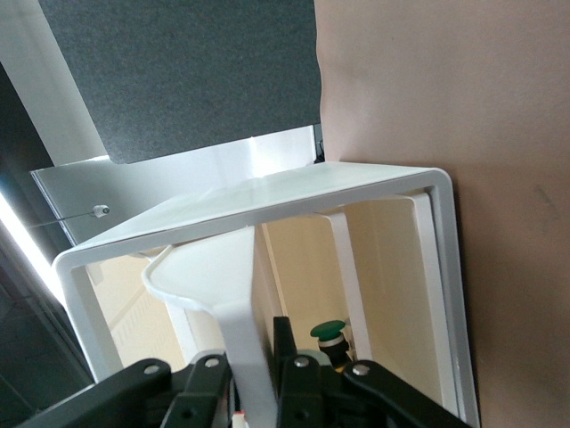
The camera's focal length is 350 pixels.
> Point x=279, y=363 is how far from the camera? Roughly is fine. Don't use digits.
Thirteen centimetres
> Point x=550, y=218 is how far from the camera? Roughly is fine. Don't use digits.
Eighteen centimetres
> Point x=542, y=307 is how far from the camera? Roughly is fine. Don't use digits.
Twenty centimetres
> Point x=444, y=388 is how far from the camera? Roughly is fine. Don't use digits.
Thirty centimetres
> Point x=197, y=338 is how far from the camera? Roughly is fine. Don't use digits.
Twenty-six centimetres
